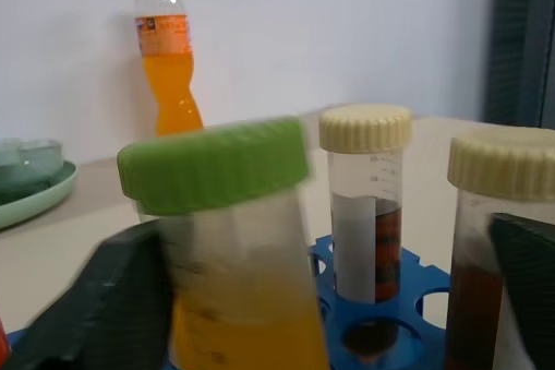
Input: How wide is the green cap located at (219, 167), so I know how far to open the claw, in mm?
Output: 13
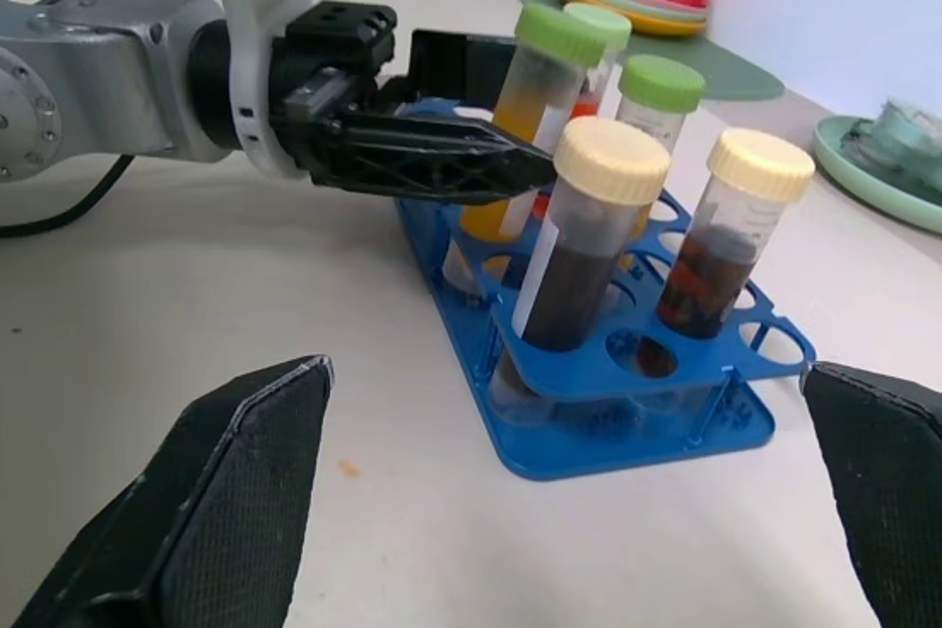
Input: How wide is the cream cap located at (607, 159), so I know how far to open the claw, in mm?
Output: 32
